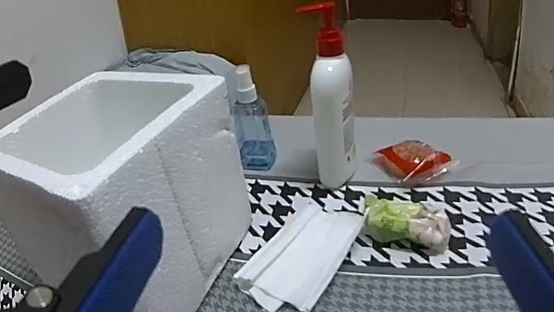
1. Judging by the image, which way, down or up, should the red-pump lotion bottle at (332, 110) go to reach the red packet?
down
2. How does the red-pump lotion bottle at (332, 110) compare with the box at (167, 207) in distance from the camera? Answer farther or closer.
farther
3. Within the camera frame, is the red-pump lotion bottle at (332, 110) situated up or down from the soft green pack?
up
